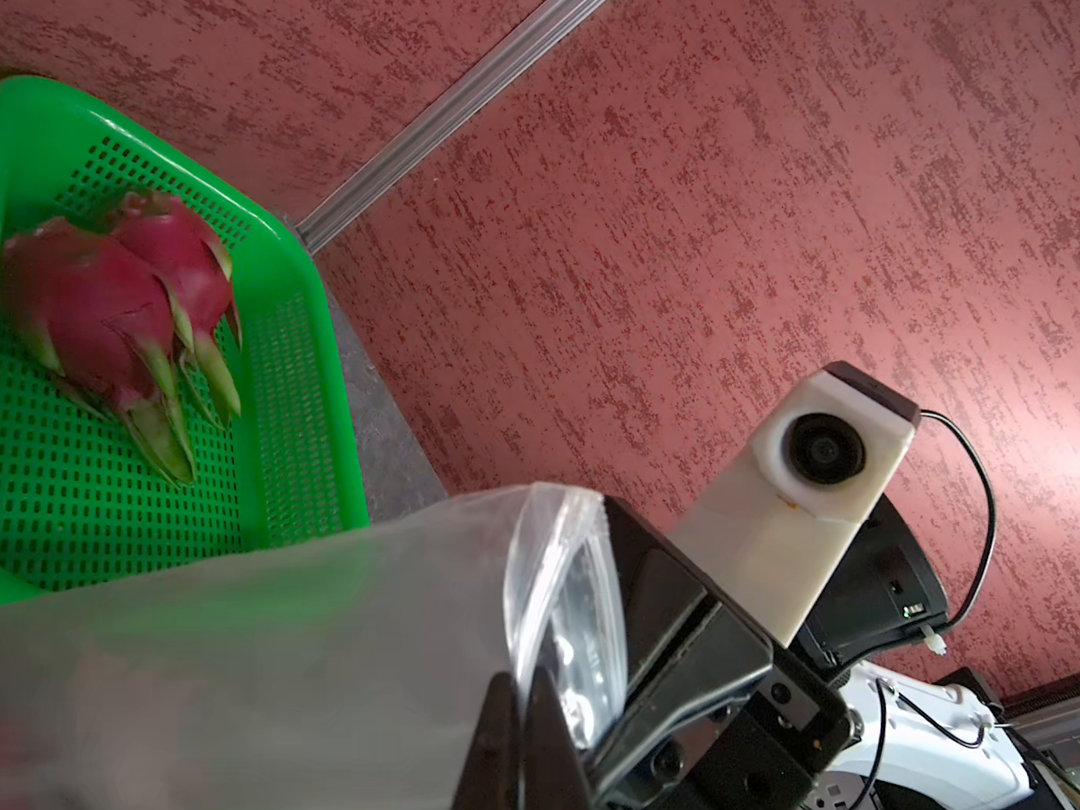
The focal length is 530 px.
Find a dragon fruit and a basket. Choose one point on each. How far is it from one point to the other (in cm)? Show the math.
Dragon fruit: at (82, 295), depth ≈ 33.4 cm
Basket: at (40, 506), depth ≈ 33.0 cm
Offset in the image plane ≈ 12.7 cm
Depth offset = 33.4 - 33.0 = 0.4 cm
Total distance = √(offset in the image plane² + depth offset²) = √(12.7² + 0.4²) = 12.7 cm
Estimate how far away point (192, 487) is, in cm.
42.5
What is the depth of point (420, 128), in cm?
72.8
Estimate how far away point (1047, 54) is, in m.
0.567
